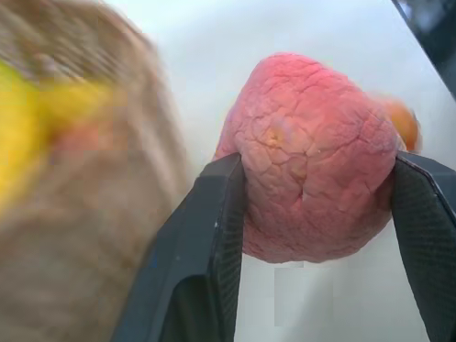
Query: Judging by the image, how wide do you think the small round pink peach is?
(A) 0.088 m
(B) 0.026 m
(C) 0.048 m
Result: (C)
